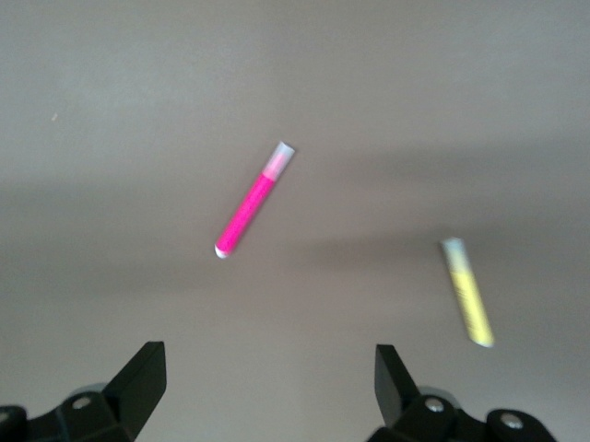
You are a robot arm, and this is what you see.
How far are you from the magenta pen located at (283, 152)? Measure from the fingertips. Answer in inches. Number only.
8.7

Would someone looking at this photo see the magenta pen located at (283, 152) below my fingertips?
no

